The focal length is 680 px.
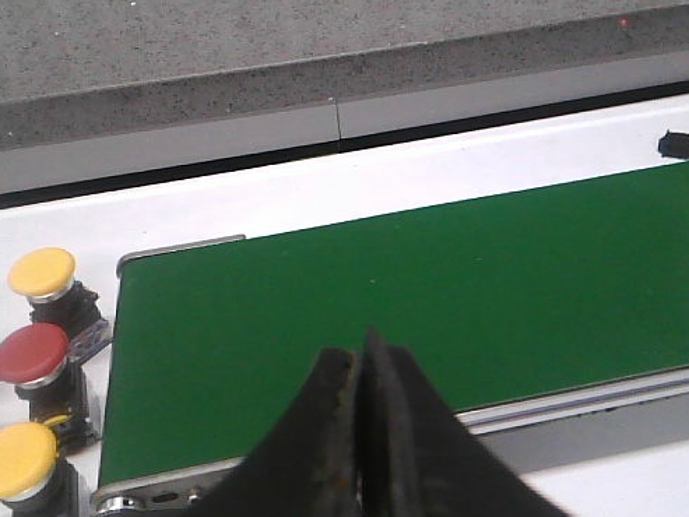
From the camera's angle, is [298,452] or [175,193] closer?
[298,452]

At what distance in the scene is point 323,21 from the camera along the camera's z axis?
1.880ft

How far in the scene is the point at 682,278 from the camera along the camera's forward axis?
1.227 feet

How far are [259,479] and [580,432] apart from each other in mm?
347

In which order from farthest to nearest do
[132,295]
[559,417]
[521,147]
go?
[521,147], [132,295], [559,417]

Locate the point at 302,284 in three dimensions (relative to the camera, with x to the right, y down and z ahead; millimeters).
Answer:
(-24, 15, 397)

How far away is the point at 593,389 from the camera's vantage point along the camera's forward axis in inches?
13.14

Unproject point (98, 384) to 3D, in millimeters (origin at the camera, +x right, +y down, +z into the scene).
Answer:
(-156, 80, 446)

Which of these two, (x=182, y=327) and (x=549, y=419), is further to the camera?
(x=182, y=327)

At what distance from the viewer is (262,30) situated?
57.0 centimetres

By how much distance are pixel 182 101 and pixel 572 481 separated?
386 millimetres

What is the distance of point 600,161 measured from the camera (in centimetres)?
56.2

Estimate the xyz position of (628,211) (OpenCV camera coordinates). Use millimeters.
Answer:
(173, -29, 415)

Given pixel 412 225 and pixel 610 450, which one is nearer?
pixel 610 450

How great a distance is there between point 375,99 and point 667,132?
245 millimetres

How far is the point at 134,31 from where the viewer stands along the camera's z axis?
0.583 meters

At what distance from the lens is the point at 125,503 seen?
311 mm

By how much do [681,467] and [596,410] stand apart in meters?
0.073

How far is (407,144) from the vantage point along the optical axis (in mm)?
602

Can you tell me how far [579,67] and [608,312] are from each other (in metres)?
0.304

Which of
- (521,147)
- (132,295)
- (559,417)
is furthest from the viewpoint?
(521,147)

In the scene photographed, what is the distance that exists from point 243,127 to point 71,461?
290 mm

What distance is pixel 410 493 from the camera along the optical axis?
75mm
